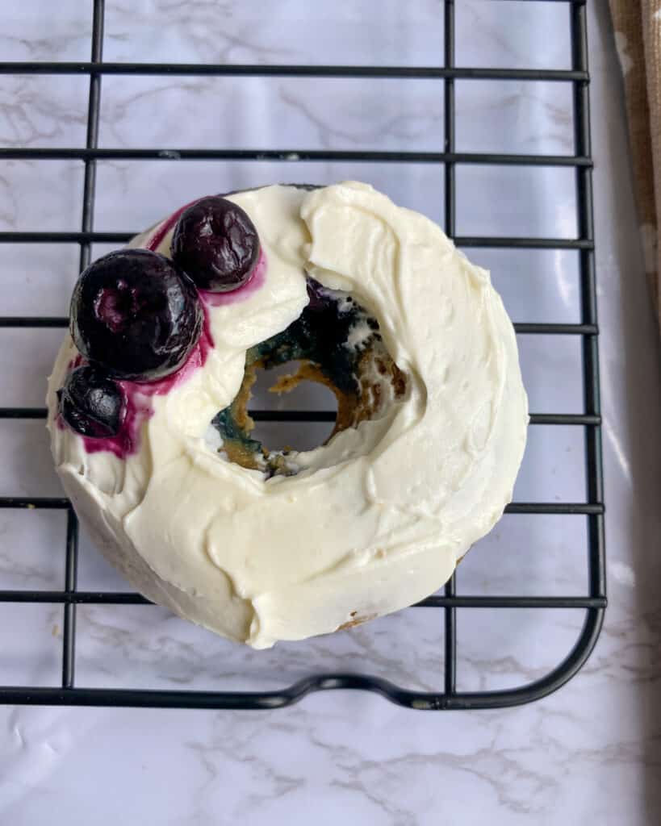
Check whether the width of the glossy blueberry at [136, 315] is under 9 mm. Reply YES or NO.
NO
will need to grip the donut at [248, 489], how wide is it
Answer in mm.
74 mm
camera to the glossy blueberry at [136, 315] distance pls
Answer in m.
0.190 m
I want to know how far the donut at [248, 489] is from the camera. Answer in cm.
20.7 cm
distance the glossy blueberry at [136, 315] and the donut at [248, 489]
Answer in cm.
3.6 cm
